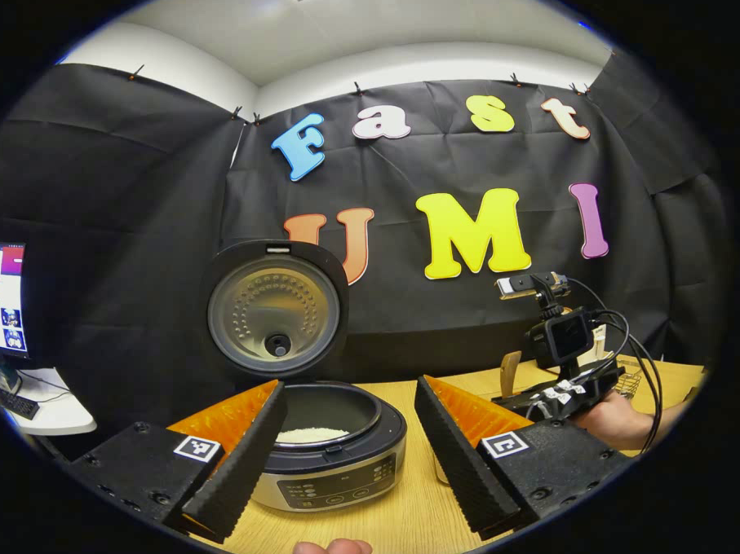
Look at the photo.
Q: Give me the range from the camera to the point at (137, 270). Report lengths in inches. No need to be exact.
A: 23 inches
Q: Where along the depth axis is the point at (378, 332), counting from the camera? Report lengths in inches. No need to be exact.
A: 30 inches
Q: I'm trying to figure out if the point at (285, 165) or the point at (176, 397) is closer to the camera. Which?
A: the point at (176, 397)
Q: what depth is the point at (358, 237) at
Report lengths in inches. No need to be exact.
A: 32 inches
Q: depth of the point at (534, 195)
Report lengths in inches. No need to be exact.
A: 27 inches
Q: how far is the point at (378, 332) from the point at (534, 195) in real life
Report lengths in inches. No need to be exact.
A: 28 inches
Q: Let me know the depth of the point at (547, 169). Report lengths in inches. No need to be exact.
A: 26 inches
